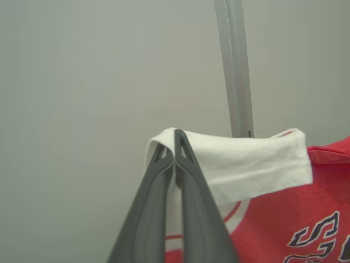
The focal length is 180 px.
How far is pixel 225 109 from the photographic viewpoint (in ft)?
1.65

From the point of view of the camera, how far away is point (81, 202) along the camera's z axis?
444mm

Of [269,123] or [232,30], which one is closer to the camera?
[232,30]

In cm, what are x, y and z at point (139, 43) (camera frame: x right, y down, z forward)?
(-7.9, -19.4, 38.3)

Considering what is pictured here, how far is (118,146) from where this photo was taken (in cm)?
43.4

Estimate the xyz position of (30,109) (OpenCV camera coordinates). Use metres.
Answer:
(-0.304, -0.045, 0.351)

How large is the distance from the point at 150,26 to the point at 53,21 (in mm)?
193

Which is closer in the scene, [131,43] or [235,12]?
[131,43]

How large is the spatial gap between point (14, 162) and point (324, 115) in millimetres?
929

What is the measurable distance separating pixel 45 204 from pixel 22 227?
3.43 inches

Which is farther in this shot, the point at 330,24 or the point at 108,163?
the point at 330,24

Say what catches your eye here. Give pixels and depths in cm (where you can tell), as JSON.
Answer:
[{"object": "white sleeve cuff", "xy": [253, 161]}, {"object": "garment", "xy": [333, 189]}, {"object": "grey rail", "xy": [234, 73], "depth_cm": 48.3}, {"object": "pale wall", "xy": [41, 109], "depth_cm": 35.7}]

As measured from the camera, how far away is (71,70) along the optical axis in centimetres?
35.5

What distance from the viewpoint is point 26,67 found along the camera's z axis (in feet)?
1.07

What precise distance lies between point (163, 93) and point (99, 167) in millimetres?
242

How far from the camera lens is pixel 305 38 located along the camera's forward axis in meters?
0.52

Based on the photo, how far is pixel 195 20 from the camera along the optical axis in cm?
40.7

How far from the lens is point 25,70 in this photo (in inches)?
12.86
